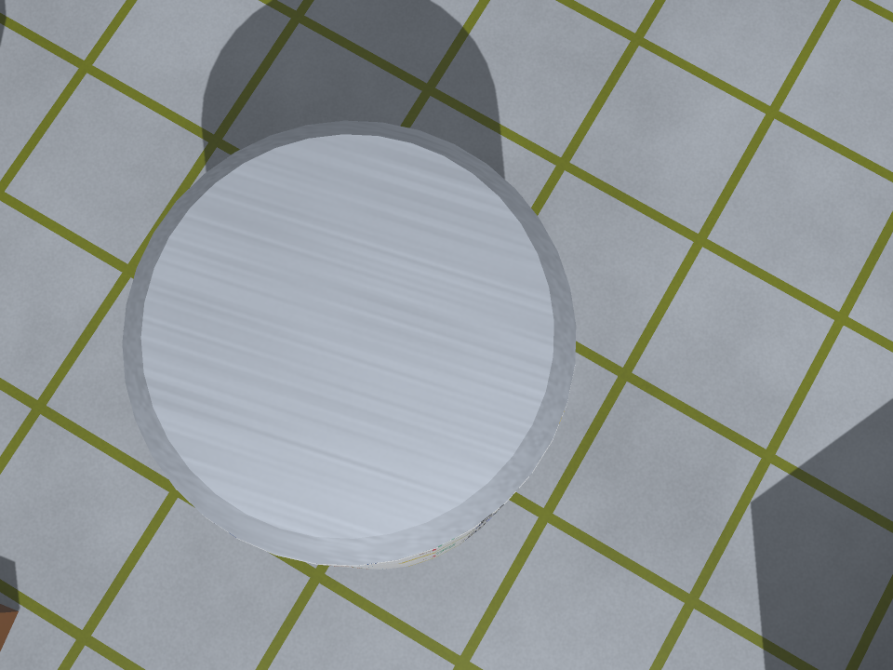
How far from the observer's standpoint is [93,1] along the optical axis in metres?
0.32

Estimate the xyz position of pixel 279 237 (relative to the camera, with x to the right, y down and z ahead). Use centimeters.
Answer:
(-2.7, -1.6, 19.1)

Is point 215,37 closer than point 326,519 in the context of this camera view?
No

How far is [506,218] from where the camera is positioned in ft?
0.63

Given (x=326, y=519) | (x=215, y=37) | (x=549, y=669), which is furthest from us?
(x=215, y=37)

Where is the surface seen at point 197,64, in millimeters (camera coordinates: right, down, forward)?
(-66, -72, 315)

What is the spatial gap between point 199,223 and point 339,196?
2.3cm

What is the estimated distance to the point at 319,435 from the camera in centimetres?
18.5

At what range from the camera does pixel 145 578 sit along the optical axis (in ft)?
0.94

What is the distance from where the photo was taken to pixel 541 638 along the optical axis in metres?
0.29

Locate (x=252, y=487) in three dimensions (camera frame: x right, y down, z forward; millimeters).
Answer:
(-30, 24, 183)

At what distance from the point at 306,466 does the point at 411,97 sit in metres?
0.15

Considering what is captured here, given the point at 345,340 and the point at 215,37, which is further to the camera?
the point at 215,37

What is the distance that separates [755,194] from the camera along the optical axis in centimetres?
30.9

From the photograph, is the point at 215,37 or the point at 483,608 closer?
the point at 483,608

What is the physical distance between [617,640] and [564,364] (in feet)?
0.40

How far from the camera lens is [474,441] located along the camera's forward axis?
0.18 meters

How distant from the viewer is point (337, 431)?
185mm

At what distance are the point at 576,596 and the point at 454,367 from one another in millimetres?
120

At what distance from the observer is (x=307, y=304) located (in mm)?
189

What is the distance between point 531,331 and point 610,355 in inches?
4.53

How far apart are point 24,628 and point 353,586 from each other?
0.263ft

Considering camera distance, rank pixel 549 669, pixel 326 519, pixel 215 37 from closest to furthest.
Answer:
1. pixel 326 519
2. pixel 549 669
3. pixel 215 37
